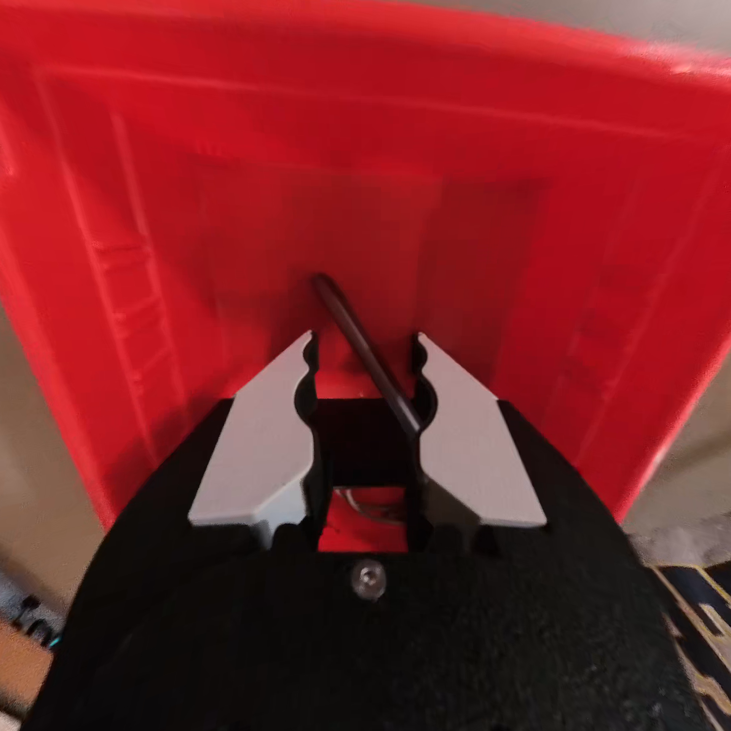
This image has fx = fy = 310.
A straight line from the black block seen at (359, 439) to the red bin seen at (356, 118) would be 5.3 inches long.
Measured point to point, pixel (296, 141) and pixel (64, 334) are 4.1 inches apart.
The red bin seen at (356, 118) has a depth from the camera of 3.8 inches.
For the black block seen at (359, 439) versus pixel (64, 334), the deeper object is the black block seen at (359, 439).
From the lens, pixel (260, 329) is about 7.4 inches away.
